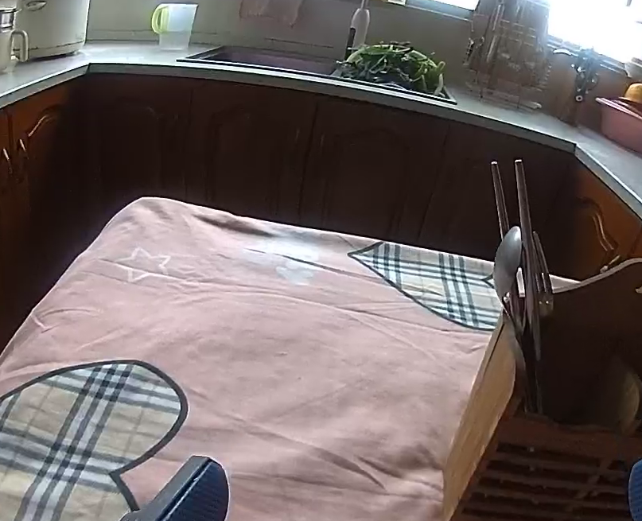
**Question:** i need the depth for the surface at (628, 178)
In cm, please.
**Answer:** About 100.4 cm.

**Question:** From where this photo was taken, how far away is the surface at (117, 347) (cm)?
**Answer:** About 37.6 cm.

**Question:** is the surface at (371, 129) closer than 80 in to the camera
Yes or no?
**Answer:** Yes.

